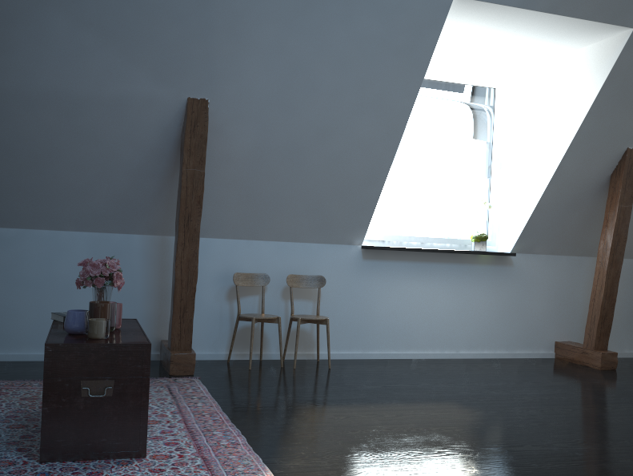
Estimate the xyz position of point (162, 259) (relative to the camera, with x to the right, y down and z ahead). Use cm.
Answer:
(-118, 16, 543)

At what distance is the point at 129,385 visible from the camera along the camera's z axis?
118 inches

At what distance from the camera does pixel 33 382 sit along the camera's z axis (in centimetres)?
439

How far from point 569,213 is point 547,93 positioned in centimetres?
106

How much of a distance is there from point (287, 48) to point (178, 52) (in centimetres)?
70

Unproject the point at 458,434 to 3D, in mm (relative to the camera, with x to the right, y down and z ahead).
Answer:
(732, 1015, 3637)

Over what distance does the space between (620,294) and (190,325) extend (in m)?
4.20

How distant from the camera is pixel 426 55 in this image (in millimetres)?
4858

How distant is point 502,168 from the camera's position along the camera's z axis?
6563 millimetres

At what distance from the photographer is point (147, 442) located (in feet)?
10.6

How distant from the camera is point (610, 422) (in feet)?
13.3

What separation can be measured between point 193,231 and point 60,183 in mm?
990

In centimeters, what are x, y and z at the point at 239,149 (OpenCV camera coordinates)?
(-54, -63, 505)

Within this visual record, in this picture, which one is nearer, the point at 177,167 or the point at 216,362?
the point at 177,167

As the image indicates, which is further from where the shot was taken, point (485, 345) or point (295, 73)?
point (485, 345)

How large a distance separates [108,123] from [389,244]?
2644 millimetres

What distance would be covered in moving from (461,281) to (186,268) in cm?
256

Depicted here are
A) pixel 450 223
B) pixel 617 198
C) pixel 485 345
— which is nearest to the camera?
pixel 617 198

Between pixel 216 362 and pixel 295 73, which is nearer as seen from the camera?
pixel 295 73

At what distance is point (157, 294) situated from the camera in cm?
542

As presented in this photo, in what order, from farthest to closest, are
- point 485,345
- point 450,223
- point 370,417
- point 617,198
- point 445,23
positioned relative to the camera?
point 450,223 > point 485,345 > point 617,198 > point 445,23 > point 370,417

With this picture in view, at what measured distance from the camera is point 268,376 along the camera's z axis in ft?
16.4

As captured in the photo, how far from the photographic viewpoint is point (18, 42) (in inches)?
167
